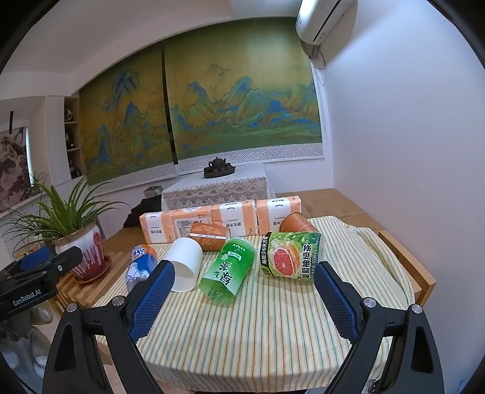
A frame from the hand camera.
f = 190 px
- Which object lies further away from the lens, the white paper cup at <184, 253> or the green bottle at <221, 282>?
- the white paper cup
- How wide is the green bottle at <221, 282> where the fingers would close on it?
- 0.056m
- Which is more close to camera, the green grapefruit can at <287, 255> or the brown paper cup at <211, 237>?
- the green grapefruit can
